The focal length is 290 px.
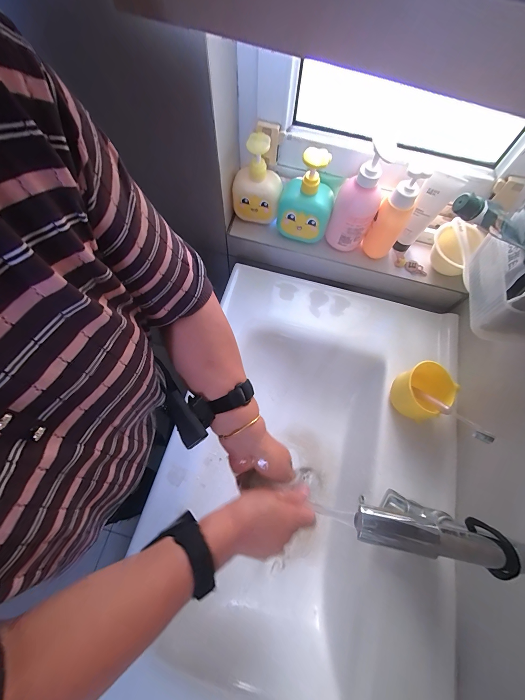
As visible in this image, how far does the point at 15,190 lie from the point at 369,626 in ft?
2.18

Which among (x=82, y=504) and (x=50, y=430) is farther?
(x=82, y=504)

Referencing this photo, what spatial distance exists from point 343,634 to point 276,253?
26.97 inches

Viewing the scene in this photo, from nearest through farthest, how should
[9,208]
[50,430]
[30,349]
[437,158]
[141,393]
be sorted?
[9,208] < [30,349] < [50,430] < [141,393] < [437,158]

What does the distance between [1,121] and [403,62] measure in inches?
17.21

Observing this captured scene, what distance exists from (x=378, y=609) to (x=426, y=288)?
585 millimetres

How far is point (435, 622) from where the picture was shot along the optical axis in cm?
42.1

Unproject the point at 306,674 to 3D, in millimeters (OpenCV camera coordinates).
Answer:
(64, 472, 415)

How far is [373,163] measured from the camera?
17.94 inches

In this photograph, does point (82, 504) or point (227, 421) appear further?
point (227, 421)

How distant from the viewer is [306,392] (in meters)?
0.64

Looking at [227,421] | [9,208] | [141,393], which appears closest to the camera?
[9,208]

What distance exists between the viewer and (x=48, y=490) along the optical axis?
0.697 feet

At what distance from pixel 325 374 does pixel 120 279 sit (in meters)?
0.46

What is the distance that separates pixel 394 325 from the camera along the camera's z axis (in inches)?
25.23

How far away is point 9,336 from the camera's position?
0.17 m

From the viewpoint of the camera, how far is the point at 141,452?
0.34m

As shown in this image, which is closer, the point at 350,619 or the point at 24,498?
the point at 24,498

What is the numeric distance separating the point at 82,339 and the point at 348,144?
53.9cm

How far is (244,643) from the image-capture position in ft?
1.45

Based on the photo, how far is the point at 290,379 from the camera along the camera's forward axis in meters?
0.64

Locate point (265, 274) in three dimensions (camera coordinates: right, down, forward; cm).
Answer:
(0.6, -16.7, 63.1)

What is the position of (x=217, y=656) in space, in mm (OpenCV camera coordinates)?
(-67, 456, 425)
